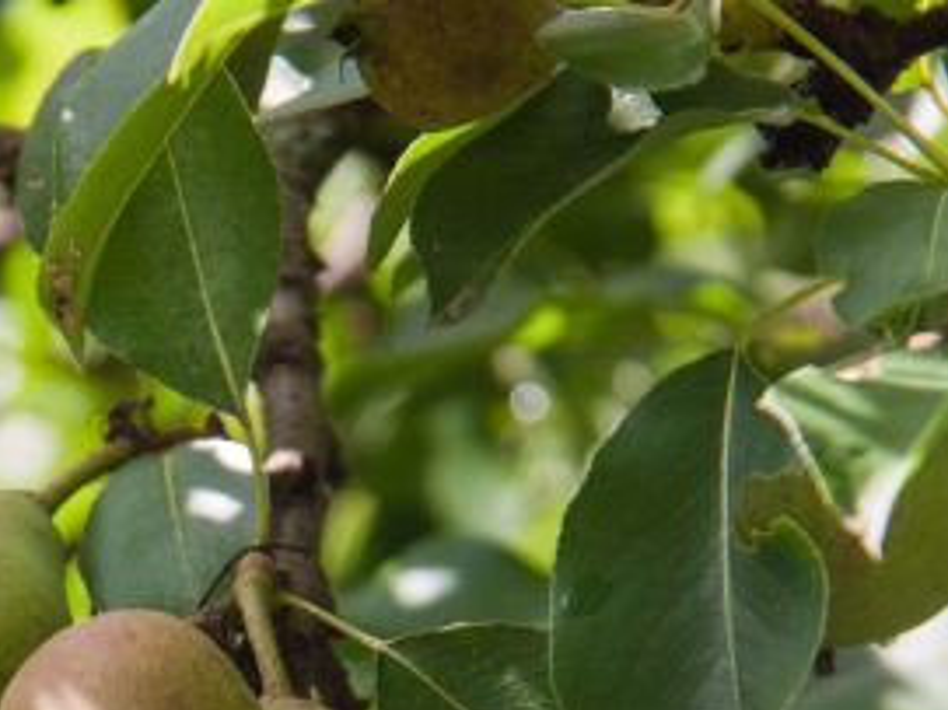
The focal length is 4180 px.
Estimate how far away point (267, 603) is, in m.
0.57
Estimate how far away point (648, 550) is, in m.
0.54
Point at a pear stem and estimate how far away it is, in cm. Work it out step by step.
Pixel: (120, 456)
Edge pixels: (29, 491), (215, 417)
Apparent span = sqrt((215 - 29)**2 + (491 - 417)**2) = 200 px
True span ~ 2.9 cm
Depth = focal length * true span / apparent span = 4180 * 2.9 / 200 = 60.6 cm
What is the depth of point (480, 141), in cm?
58.2
